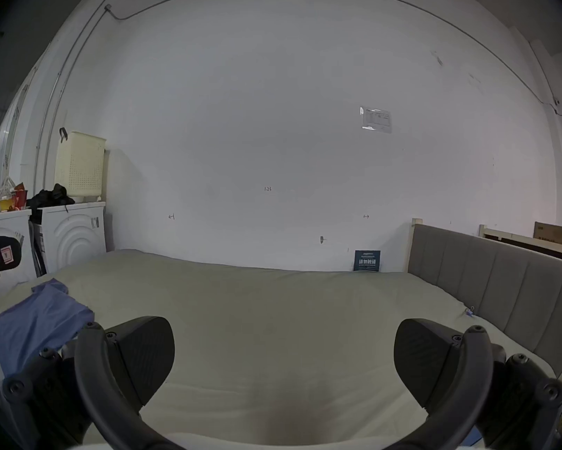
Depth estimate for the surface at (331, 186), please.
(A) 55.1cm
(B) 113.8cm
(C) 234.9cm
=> (B) 113.8cm
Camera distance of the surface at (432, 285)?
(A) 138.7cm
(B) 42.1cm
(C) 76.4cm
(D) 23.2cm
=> (C) 76.4cm
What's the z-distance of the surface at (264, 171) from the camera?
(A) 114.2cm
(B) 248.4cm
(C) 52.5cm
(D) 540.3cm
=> (A) 114.2cm
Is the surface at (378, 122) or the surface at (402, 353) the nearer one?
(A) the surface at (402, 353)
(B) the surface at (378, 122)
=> (A) the surface at (402, 353)
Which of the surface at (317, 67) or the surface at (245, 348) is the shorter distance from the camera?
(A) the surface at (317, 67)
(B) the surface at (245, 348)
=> (B) the surface at (245, 348)
